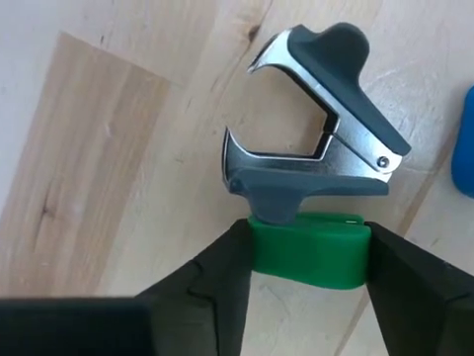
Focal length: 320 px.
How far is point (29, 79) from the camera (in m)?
0.104
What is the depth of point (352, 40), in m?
0.073
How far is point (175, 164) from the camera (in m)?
0.109
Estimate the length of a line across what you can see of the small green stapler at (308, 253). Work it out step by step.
Real span ≈ 2.3 cm
Endpoints: (307, 284), (310, 213)
Apparent span = sqrt((310 - 307)^2 + (284 - 213)^2) = 71 px
